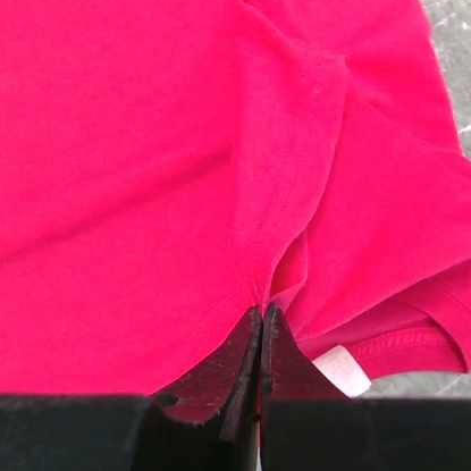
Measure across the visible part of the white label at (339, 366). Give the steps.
Real size ≈ 3.0 cm
Edge pixels: (326, 352), (363, 392)
Apparent size = √((363 - 326)² + (392 - 352)²) = 54 px
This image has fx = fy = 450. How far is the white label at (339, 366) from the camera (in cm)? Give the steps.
Distance = focal length · real size / apparent size = 450 · 3.0 / 54 = 25.0 cm
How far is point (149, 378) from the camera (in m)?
0.234
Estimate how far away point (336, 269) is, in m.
0.208
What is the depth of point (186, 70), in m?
0.228
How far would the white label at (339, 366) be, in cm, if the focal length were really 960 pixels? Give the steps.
Distance = focal length · real size / apparent size = 960 · 3.0 / 54 = 53.3 cm
